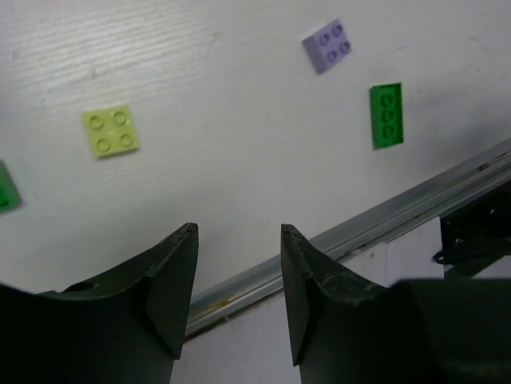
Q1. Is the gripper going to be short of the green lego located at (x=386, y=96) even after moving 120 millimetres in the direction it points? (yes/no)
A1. Yes.

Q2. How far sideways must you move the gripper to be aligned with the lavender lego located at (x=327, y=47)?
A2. 74 millimetres right.

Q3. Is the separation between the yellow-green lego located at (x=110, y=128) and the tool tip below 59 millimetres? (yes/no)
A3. No.

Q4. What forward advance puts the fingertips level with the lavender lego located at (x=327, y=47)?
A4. 196 millimetres.

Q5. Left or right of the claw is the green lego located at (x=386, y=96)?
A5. Right.

